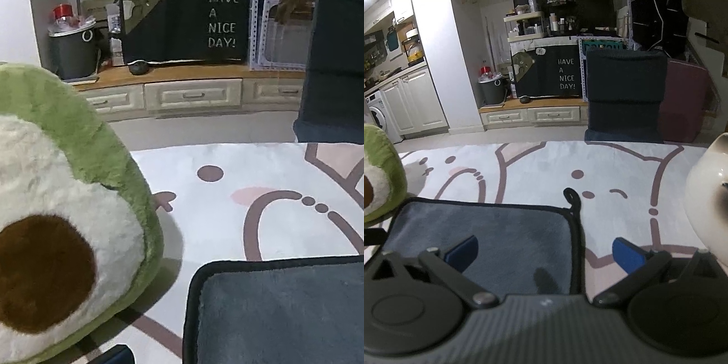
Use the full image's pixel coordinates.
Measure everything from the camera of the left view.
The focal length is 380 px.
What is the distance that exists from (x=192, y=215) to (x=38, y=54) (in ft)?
5.763

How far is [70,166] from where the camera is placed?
20.8 cm

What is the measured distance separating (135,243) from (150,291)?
0.187ft

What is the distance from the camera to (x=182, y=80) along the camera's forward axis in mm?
1865

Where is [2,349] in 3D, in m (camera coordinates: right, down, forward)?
(-0.107, 0.087, 0.185)

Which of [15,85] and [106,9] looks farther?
[106,9]

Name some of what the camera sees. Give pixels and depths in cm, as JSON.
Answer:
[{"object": "avocado plush", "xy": [6, 220], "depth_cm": 18.7}, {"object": "grey towel", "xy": [363, 321], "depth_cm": 21.4}]

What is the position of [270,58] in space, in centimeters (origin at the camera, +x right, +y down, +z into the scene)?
(41.3, -63.4, 181.4)

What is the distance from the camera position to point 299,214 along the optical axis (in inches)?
12.22

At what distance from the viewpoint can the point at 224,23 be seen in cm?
176.4

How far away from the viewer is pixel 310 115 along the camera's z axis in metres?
1.040

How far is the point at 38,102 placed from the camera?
0.210 metres

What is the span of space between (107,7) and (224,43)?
2.217ft

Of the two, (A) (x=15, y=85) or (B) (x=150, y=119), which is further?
(B) (x=150, y=119)

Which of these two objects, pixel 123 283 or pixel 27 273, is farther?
pixel 123 283

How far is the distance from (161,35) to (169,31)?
4.5 centimetres

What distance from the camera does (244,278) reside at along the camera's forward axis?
9.82 inches

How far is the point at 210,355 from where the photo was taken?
0.674 feet
